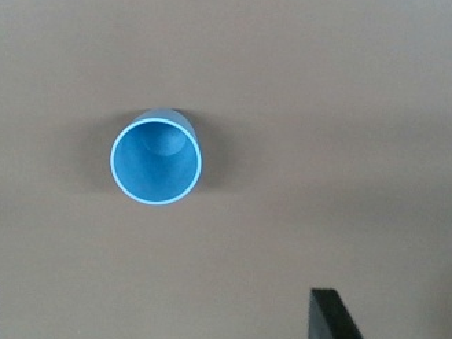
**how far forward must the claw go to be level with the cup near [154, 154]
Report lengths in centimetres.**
39cm

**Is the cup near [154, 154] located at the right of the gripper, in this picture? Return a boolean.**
false

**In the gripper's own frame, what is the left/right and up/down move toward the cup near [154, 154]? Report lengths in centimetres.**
3cm left, 3cm down

